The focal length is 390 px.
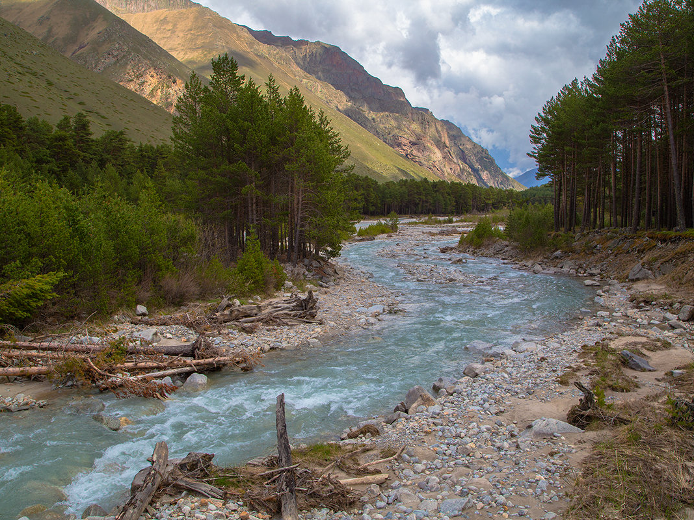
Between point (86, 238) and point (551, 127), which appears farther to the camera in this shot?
point (551, 127)

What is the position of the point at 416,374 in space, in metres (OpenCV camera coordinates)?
(1.87, 3.07, 10.30)

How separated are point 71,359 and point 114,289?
5271mm

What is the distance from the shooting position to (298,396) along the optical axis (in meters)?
8.90

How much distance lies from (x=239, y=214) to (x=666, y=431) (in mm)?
24094

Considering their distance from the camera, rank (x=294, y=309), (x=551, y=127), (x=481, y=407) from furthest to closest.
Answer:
(x=551, y=127)
(x=294, y=309)
(x=481, y=407)

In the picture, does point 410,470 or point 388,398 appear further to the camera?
point 388,398

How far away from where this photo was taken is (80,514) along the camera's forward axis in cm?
503

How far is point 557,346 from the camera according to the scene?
1162 cm

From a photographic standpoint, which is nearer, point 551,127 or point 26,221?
point 26,221

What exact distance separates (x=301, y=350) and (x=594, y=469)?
8.97m

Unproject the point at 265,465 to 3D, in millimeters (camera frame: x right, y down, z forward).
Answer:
(-1160, 2942, 5590)

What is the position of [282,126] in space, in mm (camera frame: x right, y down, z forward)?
(-3763, -7874, 22888)

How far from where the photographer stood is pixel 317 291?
2067 cm

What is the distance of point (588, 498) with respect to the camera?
163 inches

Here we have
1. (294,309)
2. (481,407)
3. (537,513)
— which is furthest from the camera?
(294,309)

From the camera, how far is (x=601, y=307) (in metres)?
17.0

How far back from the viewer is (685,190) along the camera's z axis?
25972 millimetres

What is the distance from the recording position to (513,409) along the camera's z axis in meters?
7.60

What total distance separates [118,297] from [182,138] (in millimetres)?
16564

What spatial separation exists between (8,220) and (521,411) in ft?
44.0

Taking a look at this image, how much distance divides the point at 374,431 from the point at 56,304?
1027 cm

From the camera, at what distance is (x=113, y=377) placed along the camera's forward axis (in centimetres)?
866
